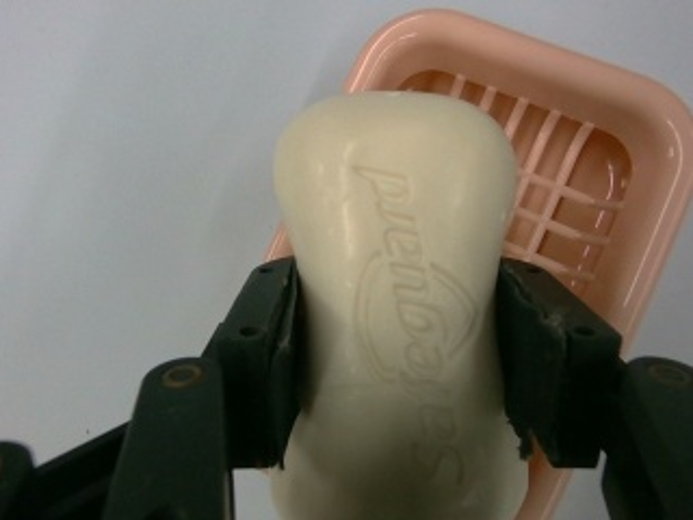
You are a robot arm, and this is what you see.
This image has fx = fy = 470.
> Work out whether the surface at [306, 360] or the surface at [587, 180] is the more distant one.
the surface at [587, 180]
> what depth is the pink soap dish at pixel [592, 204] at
124mm
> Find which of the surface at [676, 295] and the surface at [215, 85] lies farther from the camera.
the surface at [215, 85]
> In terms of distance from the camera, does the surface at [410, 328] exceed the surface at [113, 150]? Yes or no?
no
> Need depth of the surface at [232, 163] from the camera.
158mm
